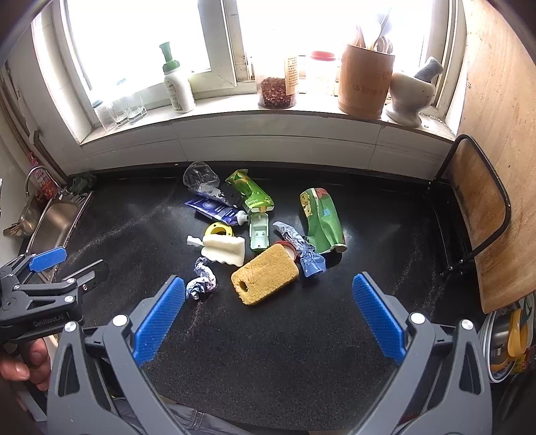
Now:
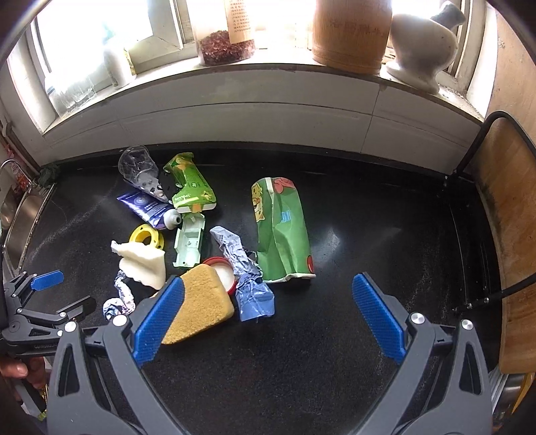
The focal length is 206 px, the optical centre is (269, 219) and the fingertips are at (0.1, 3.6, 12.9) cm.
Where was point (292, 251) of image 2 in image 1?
[334, 232]
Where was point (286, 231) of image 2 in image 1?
[328, 220]
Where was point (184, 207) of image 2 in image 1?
[255, 208]
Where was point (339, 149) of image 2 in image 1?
[353, 168]
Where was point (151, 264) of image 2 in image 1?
[236, 247]
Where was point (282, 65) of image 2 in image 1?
[320, 113]
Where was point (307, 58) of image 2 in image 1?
[335, 106]
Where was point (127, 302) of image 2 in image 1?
[212, 279]
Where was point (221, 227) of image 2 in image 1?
[280, 222]
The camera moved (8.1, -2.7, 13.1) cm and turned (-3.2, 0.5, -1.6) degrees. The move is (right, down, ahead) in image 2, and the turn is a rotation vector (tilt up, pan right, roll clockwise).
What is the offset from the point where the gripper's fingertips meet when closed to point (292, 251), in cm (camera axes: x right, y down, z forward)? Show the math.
Match in image 1: (334, 232)
Lens distortion: small
With the camera's turn undone = (334, 232) rotated by (3.2, -0.5, 1.6) degrees = (332, 222)
Shift in x = 332 - 292 = 40 px
Pixels from centre = 332 - 269 = 63 px
Depth = (focal length × move right - pixels from centre × move ahead) / shift = (206 × 8.1 - 63 × 13.1) / 40 = (1668.6 - 825.3) / 40 = 843.3 / 40 = 21.1 cm
Right of the camera = (x - centre x) × depth / focal length = (292 - 269) × 21.1 / 206 = 2.4 cm
Down from the camera = (y - centre y) × depth / focal length = (251 - 219) × 21.1 / 206 = 3.3 cm
Offset = (right, down, depth) - fingertips = (2.4, 3.3, 21.1) - (0.1, 3.6, 12.9) = (2.3, -0.3, 8.2) cm
Between the fingers? no
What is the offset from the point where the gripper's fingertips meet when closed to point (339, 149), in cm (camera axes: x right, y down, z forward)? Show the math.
Match in image 1: (353, 168)
Lens distortion: too large to triangulate
Estimated depth ≈ 29.5 cm
Right of the camera ≈ 10.9 cm
Down from the camera ≈ -10.9 cm
Offset = (right, down, depth) - fingertips = (10.9, -10.9, 29.5) - (0.1, 3.6, 12.9) = (10.8, -14.5, 16.6) cm
Between the fingers? no
